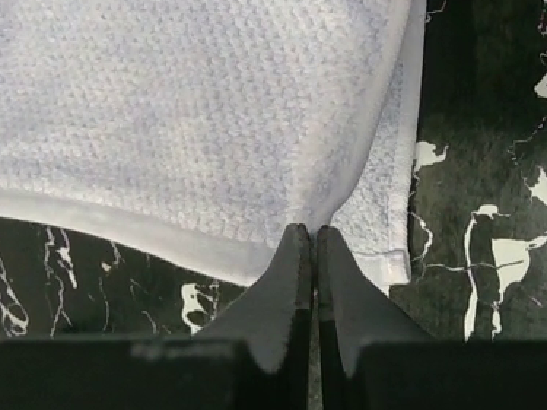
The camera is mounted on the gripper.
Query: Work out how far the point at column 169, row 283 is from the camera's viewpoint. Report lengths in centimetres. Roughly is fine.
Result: 30 centimetres
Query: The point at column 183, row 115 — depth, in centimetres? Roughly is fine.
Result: 22 centimetres
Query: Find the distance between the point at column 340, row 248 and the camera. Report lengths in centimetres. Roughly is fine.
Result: 12 centimetres
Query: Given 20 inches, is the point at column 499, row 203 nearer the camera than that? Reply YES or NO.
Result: YES
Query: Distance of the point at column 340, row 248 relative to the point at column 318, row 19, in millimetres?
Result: 90 millimetres
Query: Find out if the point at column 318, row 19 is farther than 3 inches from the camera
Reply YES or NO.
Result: YES
